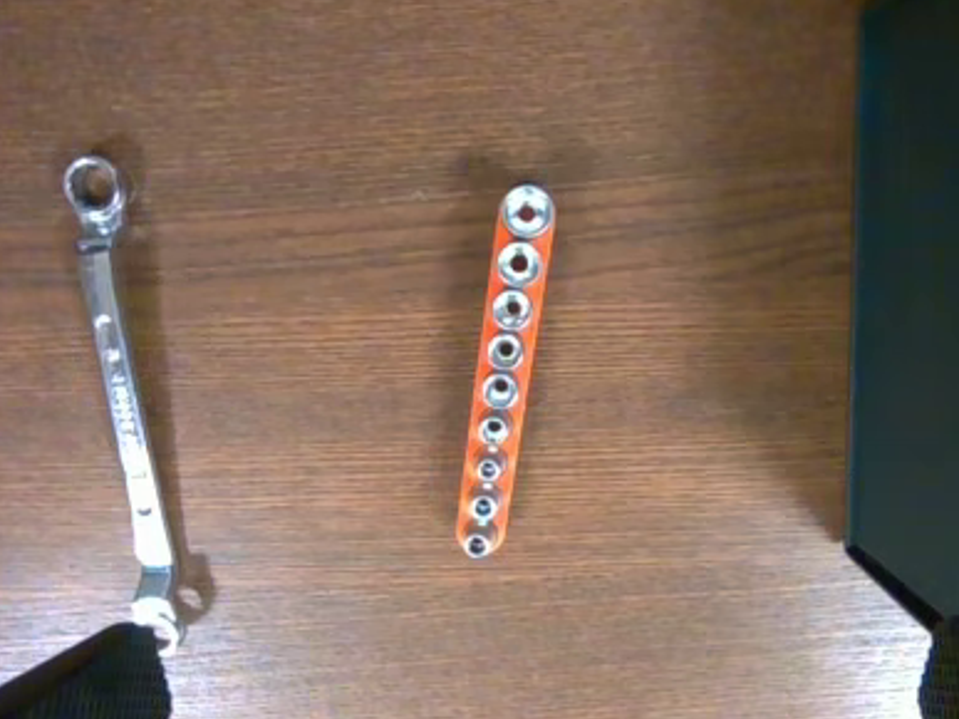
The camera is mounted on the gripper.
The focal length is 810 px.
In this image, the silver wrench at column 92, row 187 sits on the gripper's left.
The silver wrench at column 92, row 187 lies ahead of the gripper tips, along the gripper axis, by 19.1 cm.
